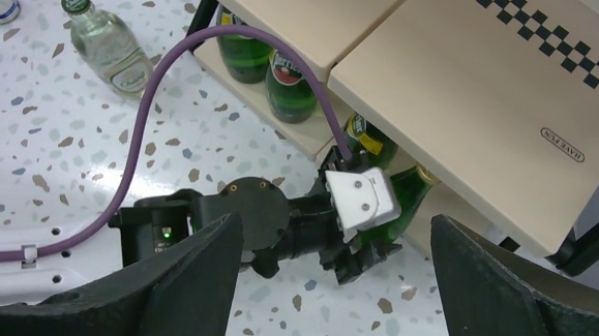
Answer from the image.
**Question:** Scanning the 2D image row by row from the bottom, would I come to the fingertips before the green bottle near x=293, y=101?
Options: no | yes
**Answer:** yes

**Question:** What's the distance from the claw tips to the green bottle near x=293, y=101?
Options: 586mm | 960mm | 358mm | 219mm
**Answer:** 358mm

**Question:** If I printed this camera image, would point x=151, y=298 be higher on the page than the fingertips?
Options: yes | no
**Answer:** no

